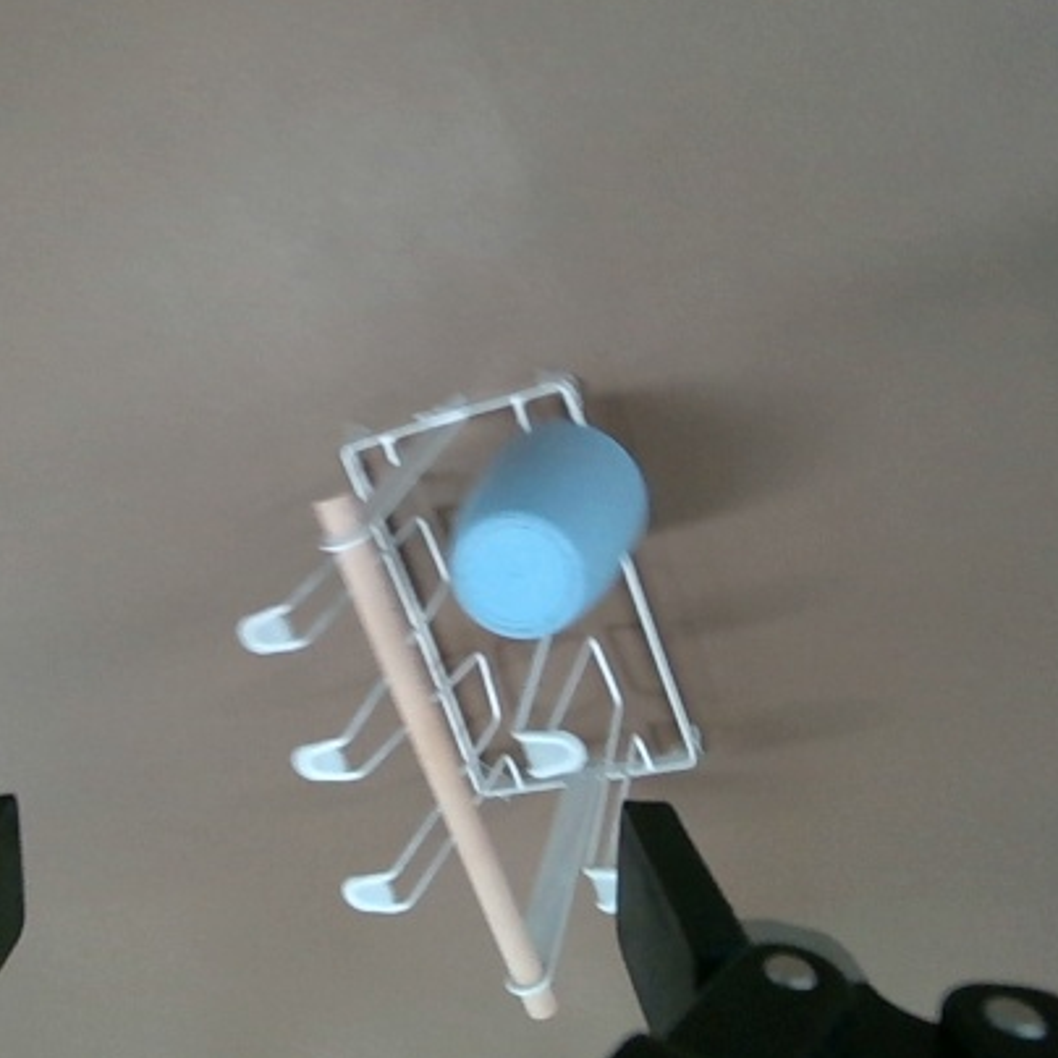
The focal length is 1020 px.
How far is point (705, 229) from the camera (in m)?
0.48
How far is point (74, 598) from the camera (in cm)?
68.5
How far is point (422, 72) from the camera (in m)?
0.50
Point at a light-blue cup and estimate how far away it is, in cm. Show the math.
Pixel: (546, 525)
Edge pixels: (475, 489), (617, 574)
Apparent size = √((617 − 475)² + (574 − 489)²) = 165 px
Physical size ≈ 6.7 cm
Distance = focal length × physical size / apparent size = 1020 × 6.7 / 165 = 41.4 cm
